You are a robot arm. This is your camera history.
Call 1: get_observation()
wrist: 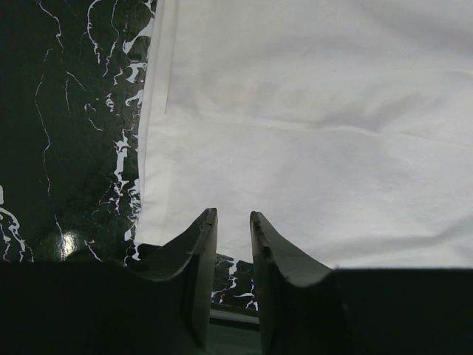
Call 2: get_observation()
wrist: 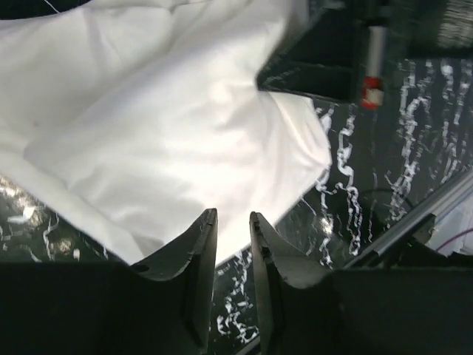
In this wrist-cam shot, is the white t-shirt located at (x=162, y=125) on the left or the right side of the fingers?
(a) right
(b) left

b

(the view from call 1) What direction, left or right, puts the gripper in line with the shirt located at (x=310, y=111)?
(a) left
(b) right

b

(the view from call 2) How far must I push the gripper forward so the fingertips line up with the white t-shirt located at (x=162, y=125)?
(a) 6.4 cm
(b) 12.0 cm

a

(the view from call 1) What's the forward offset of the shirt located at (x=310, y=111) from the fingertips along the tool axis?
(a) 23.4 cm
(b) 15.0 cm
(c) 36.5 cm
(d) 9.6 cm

d

